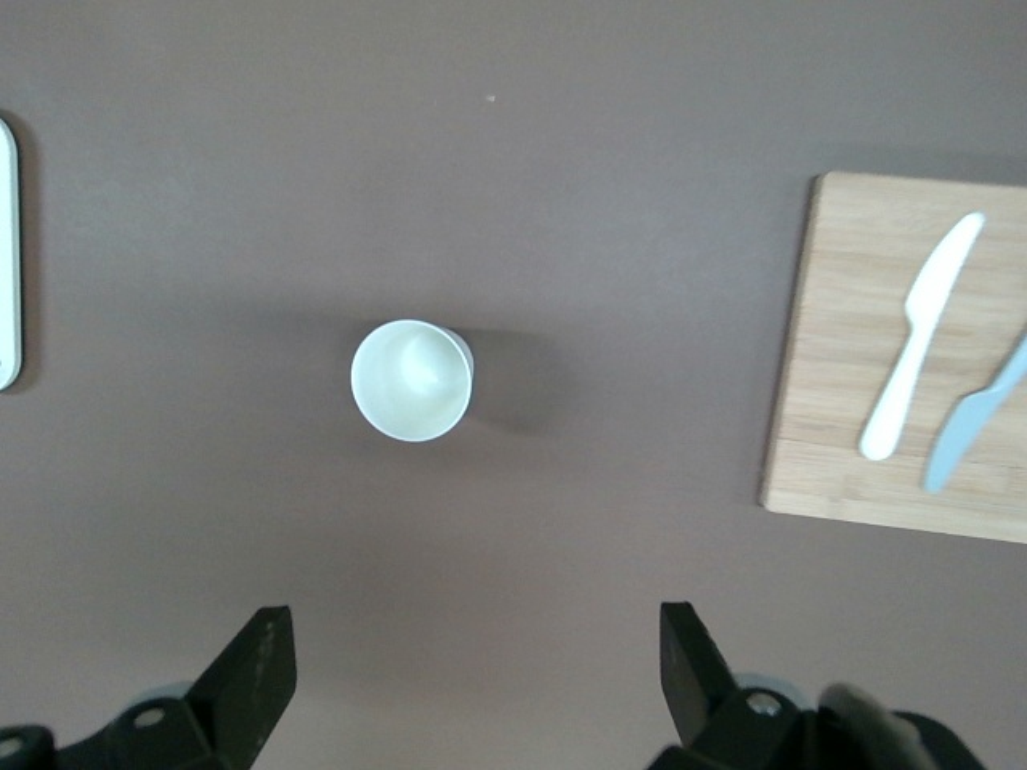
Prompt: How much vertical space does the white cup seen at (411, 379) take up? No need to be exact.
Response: roughly 7 cm

